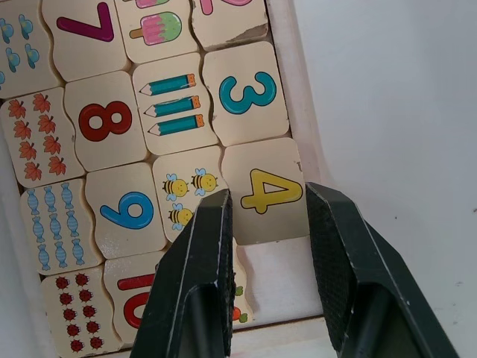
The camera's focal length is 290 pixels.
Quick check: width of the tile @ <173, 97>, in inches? Somewhere near 1.1 inches.
